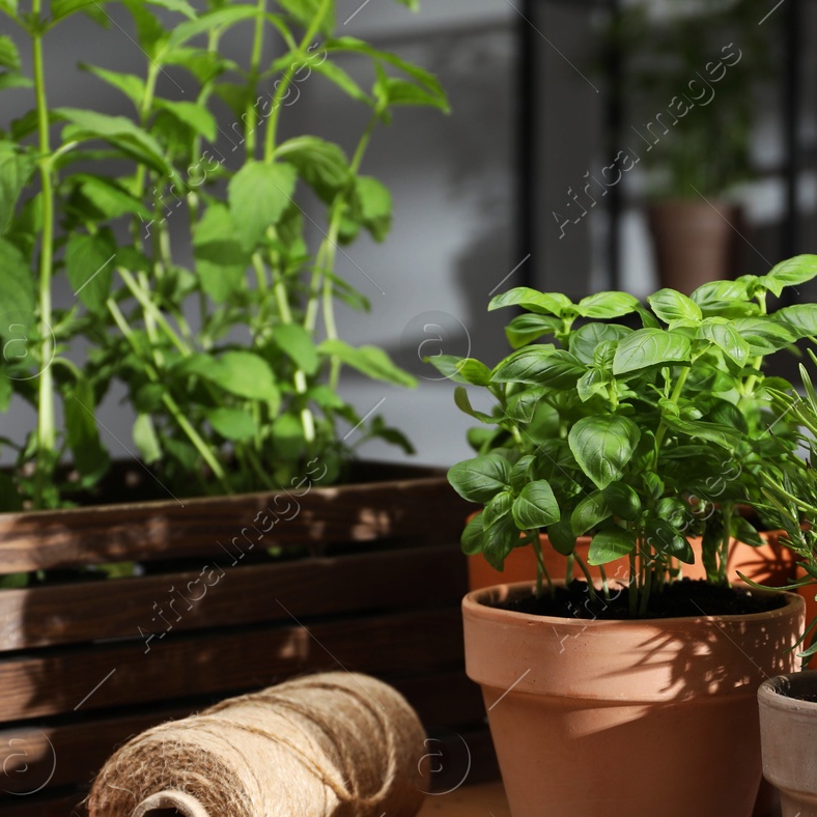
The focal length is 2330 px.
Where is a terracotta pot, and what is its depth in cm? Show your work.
Pixel: (630, 733)
Edge pixels: (465, 644), (750, 804)
Span in pixels = sqrt((750 - 465)^2 + (804 - 644)^2) = 327 px
Physical span ≈ 13.5 cm
Depth = focal length * physical span / span in pixels = 2330 * 13.5 / 327 = 96.2 cm
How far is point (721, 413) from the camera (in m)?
0.964
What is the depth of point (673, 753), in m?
0.960
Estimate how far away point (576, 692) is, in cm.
94.5
